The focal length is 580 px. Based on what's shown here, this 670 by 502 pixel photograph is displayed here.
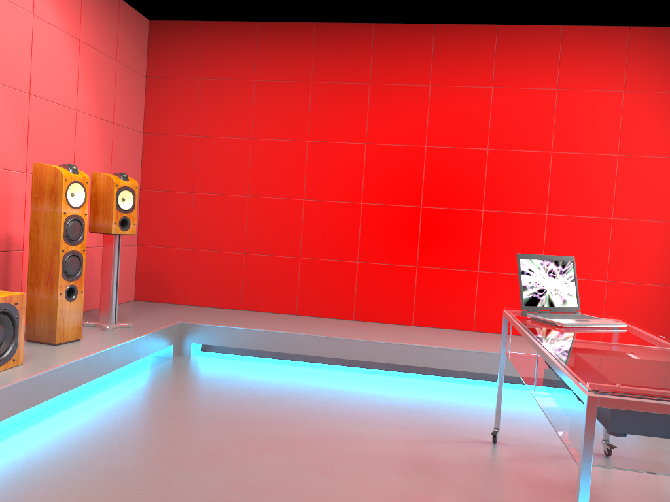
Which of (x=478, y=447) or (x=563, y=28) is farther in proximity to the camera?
(x=563, y=28)

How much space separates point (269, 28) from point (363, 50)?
840 mm

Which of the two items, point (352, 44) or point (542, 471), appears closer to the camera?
point (542, 471)

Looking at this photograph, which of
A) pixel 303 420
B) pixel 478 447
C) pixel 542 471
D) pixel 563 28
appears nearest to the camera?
pixel 542 471

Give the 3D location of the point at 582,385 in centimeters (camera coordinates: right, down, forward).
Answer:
(62, 34, 146)

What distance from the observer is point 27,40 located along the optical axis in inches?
143

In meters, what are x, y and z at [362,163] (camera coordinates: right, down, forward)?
(0.23, -0.74, 4.88)

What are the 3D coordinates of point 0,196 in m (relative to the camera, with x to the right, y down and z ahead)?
(-2.02, -0.33, 3.50)

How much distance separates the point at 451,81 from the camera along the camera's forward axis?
15.6 feet

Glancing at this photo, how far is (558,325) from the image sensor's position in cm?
242

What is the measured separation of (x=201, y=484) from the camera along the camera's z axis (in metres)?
2.28

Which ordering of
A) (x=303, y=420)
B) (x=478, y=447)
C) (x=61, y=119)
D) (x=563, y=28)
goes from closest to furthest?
(x=478, y=447)
(x=303, y=420)
(x=61, y=119)
(x=563, y=28)

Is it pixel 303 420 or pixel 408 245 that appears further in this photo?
pixel 408 245

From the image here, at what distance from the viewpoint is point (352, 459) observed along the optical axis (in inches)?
103

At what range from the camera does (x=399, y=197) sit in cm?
484

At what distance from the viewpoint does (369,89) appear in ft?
15.9

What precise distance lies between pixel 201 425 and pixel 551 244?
312 centimetres

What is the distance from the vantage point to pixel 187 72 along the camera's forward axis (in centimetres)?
509

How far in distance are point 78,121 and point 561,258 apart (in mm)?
3430

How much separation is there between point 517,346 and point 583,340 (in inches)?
88.1

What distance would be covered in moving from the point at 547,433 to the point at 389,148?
261 centimetres

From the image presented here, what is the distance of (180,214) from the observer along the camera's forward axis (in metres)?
5.15

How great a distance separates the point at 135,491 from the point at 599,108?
4.23 metres
